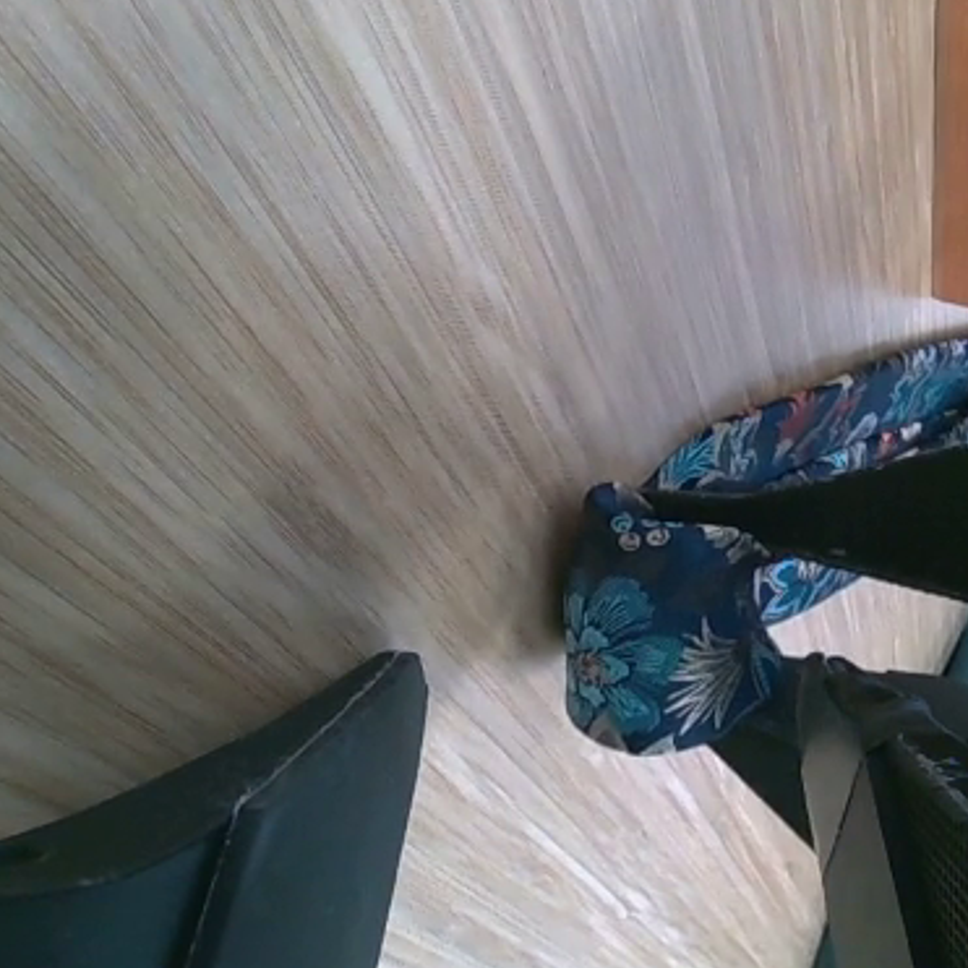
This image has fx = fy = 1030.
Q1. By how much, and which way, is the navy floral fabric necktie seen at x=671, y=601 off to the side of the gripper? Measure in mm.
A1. right by 11 millimeters

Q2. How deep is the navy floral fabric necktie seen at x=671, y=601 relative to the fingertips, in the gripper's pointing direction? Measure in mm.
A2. about 13 millimeters

